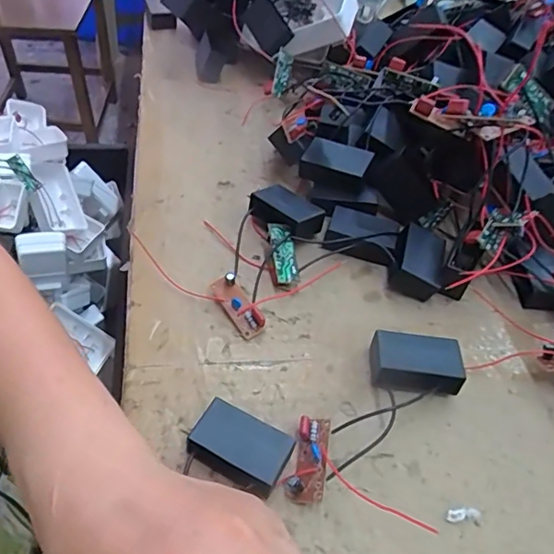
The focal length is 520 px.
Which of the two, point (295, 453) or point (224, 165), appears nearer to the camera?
point (295, 453)

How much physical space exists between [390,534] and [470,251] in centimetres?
18.8

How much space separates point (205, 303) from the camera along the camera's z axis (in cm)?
33.2

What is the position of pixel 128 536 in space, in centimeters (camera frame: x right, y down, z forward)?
(-4.8, 8.4, 16.1)

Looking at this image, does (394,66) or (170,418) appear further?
(394,66)

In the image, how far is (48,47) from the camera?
2038 mm

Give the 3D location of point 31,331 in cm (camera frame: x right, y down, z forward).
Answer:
(-12.5, 2.8, 25.4)

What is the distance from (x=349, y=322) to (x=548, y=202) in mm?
165

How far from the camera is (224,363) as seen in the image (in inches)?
11.98

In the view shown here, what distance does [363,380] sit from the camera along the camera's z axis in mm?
308

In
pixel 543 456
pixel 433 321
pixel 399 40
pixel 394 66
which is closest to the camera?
pixel 543 456

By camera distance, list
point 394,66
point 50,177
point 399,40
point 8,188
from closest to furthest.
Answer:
point 394,66, point 399,40, point 8,188, point 50,177

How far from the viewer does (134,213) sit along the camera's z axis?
15.18 inches

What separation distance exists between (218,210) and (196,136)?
0.341 ft

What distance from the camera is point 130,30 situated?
6.105ft

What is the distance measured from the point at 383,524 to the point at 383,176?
23.8 centimetres

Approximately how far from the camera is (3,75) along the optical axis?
1.97 metres

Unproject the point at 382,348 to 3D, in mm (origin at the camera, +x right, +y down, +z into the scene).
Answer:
(59, 41, 300)

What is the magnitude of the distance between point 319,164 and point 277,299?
109 mm

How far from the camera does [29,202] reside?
61.8 cm

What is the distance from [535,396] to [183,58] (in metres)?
0.46

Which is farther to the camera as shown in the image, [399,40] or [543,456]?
[399,40]

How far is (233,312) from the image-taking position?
1.068 feet
